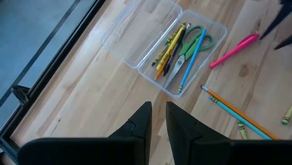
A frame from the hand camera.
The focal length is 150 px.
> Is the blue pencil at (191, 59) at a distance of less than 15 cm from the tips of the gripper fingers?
No.
